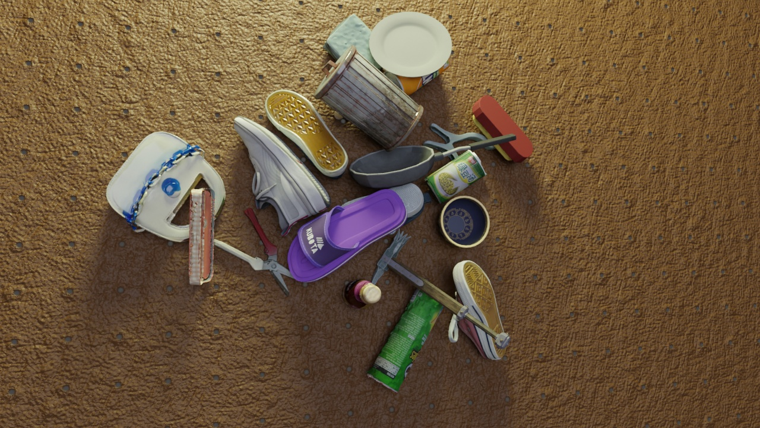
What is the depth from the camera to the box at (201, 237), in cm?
104.6
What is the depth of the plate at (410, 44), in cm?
117.8
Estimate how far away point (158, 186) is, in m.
1.008
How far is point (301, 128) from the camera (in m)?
1.099
